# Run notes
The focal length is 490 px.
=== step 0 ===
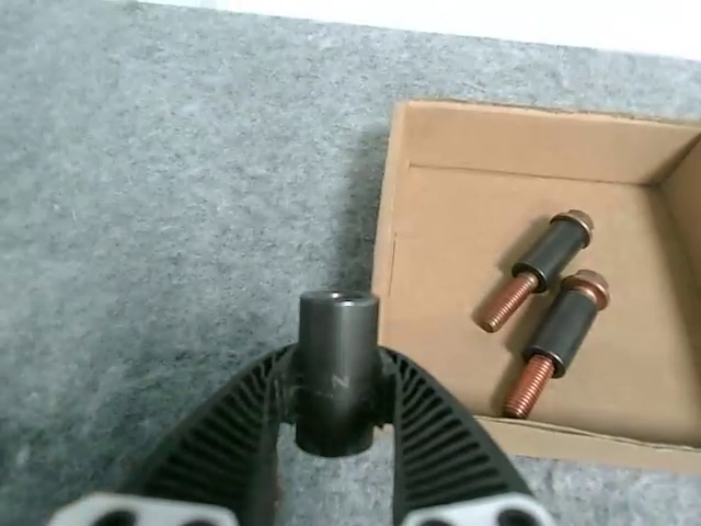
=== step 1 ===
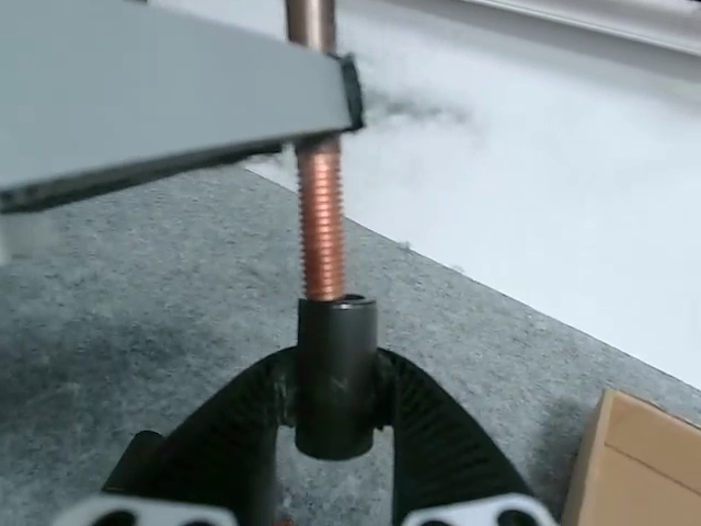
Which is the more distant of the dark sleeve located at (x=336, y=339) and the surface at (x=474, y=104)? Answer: surface at (x=474, y=104)
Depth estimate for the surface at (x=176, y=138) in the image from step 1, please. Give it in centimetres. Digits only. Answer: 7.3
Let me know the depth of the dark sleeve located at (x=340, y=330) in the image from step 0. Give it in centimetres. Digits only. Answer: 11.2
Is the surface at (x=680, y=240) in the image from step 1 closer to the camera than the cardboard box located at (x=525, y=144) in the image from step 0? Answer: no
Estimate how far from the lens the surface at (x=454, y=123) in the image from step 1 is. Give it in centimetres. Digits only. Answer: 47.3
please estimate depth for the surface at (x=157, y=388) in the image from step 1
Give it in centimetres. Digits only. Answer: 28.3
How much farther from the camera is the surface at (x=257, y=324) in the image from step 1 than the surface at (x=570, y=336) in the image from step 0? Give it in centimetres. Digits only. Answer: 16.0
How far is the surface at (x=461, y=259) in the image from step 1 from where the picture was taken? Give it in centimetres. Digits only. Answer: 50.6
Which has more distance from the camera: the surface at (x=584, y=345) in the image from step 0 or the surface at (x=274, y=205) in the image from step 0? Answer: surface at (x=274, y=205) in the image from step 0
